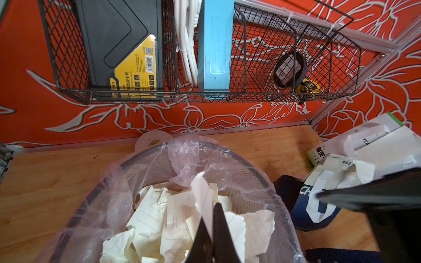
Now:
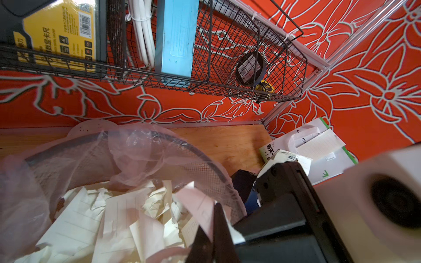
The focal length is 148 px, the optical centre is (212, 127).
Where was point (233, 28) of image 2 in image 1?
[268, 33]
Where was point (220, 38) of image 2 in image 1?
[255, 45]
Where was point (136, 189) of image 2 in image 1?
[189, 189]
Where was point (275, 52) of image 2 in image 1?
[320, 46]
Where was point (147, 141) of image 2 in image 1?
[196, 149]
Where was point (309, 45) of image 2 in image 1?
[364, 29]
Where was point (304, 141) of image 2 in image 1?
[366, 143]
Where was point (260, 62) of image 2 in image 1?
[300, 61]
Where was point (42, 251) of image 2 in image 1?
[130, 231]
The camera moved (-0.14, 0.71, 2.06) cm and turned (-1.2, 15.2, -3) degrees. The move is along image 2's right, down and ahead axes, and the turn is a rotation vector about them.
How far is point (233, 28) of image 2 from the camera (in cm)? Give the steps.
In image 1: (268, 33)
Lens distortion: small, but non-square pixels can throw off triangulation
Depth by eye ≈ 36.5 cm
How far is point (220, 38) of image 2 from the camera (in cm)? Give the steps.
In image 1: (255, 45)
Lens distortion: small, but non-square pixels can throw off triangulation
Depth by eye ≈ 37.4 cm
